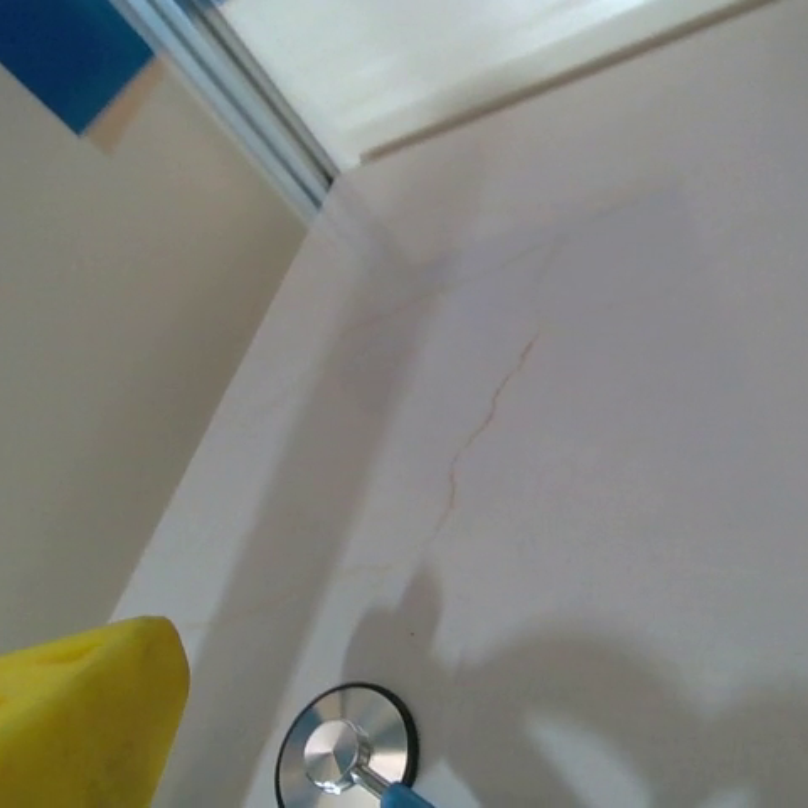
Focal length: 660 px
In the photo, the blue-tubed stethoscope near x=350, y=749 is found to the left of the gripper.
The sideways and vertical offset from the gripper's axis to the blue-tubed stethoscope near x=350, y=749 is 4.8 cm to the left and 10.9 cm down.
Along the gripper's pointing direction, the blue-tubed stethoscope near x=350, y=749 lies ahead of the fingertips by 6.4 cm.
